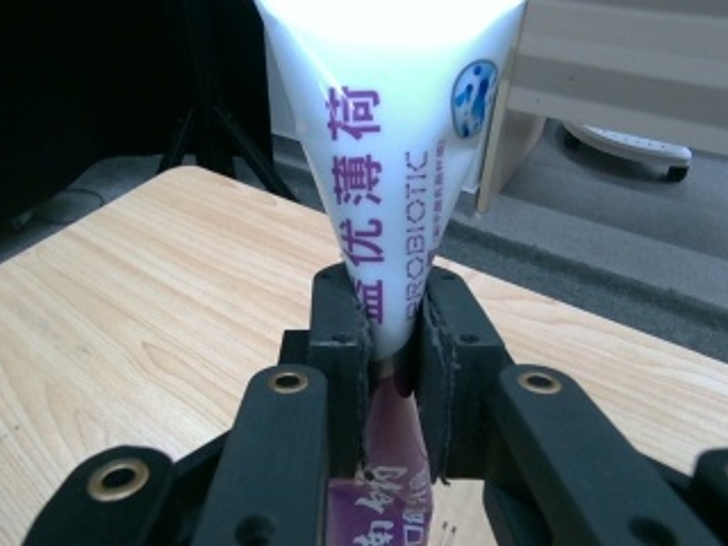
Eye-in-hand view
The distance between the camera and point (x=690, y=189) comes out to 1.53 meters.
The distance between the camera and the white tube at (x=394, y=146) comes out to 0.07 meters.
The distance between the camera and point (x=619, y=167) comes out to 1.63 meters.
